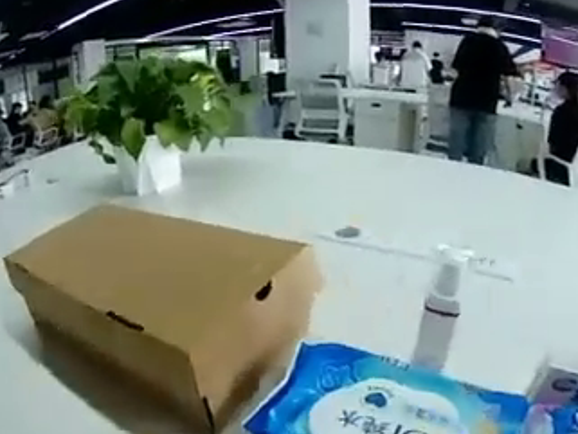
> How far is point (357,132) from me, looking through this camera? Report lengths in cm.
315.1
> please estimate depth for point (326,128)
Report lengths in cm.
331.5
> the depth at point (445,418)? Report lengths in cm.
20.6
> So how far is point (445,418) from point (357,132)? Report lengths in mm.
3104
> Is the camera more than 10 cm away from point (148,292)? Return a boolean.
True
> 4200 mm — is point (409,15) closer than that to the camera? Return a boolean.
False
